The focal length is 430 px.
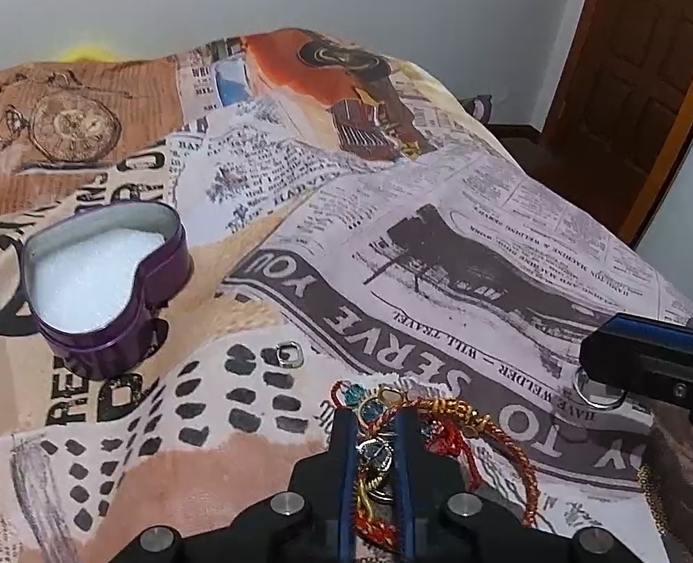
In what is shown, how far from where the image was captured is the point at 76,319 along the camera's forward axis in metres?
0.172

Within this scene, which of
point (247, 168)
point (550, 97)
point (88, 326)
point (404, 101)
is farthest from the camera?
point (550, 97)

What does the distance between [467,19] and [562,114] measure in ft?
2.374

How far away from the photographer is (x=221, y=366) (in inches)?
6.04

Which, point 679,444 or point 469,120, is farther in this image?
point 469,120

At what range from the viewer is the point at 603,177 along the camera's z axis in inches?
66.14

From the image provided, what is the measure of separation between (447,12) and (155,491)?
182.0 centimetres

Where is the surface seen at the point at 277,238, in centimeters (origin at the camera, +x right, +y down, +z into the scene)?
(-3.7, -2.3, 22.8)

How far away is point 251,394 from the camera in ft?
0.483

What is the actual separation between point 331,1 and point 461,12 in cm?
57.8

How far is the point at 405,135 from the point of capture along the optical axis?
0.475m

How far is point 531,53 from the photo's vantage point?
5.681ft

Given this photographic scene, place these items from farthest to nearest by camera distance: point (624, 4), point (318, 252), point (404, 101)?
point (624, 4)
point (404, 101)
point (318, 252)

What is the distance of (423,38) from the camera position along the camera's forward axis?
150.0 centimetres

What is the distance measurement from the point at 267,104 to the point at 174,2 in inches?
39.96

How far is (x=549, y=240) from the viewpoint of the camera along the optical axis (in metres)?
0.284

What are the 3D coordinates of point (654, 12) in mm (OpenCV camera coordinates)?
(1253, -1187, 1169)

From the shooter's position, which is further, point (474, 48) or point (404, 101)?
point (474, 48)

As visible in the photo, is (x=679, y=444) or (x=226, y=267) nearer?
(x=679, y=444)

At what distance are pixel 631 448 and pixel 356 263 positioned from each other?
15.1 centimetres

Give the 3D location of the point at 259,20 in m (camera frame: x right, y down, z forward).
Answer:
(-0.301, -0.871, 1.207)

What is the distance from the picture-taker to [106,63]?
1.852 feet

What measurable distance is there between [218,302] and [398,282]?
8.7 centimetres
